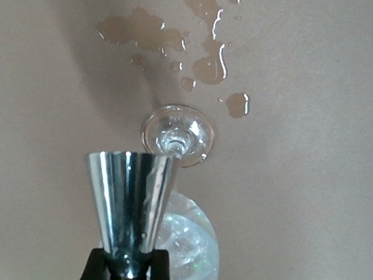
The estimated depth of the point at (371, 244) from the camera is 16 inches.
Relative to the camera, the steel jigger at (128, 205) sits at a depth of 5 inches.
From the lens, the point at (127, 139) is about 14 inches away.
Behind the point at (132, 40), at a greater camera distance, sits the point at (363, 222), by 4 inches.
